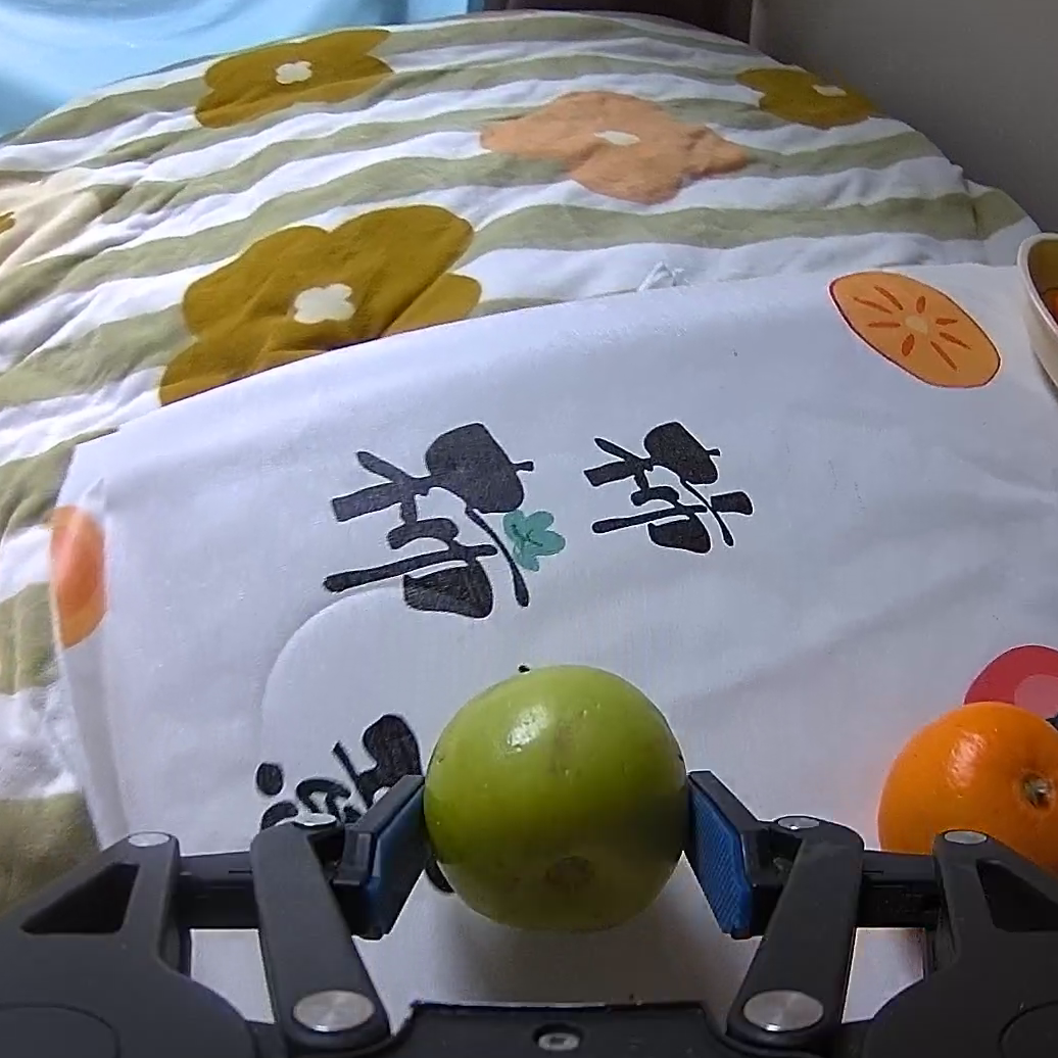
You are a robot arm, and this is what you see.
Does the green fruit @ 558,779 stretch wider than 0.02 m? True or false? True
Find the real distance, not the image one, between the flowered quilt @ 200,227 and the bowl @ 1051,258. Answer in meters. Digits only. 0.690
